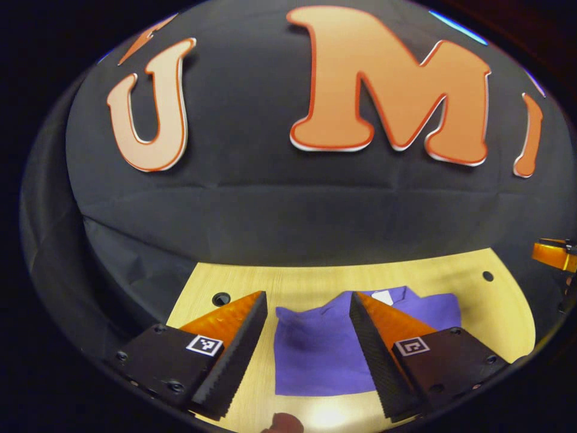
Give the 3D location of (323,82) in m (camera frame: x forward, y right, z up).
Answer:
(0.196, 0.041, 0.206)

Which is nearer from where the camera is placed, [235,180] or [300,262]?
[235,180]

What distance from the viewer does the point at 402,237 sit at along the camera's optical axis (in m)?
0.41

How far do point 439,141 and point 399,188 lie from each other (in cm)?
13.1

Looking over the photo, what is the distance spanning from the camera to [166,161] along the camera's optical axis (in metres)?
0.31

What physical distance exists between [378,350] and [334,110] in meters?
0.29

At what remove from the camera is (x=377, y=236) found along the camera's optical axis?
16.45 inches

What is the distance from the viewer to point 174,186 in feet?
1.20

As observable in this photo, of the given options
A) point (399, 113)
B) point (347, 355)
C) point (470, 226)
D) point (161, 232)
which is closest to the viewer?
point (399, 113)

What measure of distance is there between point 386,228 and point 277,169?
0.924 ft

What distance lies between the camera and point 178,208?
16.25 inches

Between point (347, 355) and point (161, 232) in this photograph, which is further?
point (161, 232)

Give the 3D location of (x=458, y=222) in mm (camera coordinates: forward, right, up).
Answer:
(331, 408, -13)

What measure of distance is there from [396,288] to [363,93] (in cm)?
47.8

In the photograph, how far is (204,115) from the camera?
253mm

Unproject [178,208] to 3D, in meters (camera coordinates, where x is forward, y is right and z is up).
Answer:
(0.414, -0.268, 0.022)

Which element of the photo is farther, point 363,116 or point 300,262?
point 300,262

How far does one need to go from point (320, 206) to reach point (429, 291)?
39.9 centimetres

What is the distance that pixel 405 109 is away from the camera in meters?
0.20

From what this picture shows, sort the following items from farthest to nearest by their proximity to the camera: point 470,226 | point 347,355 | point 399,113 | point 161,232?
1. point 161,232
2. point 470,226
3. point 347,355
4. point 399,113

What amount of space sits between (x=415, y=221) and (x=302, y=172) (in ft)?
0.94

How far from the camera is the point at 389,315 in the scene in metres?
0.09

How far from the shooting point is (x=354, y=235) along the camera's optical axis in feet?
1.38
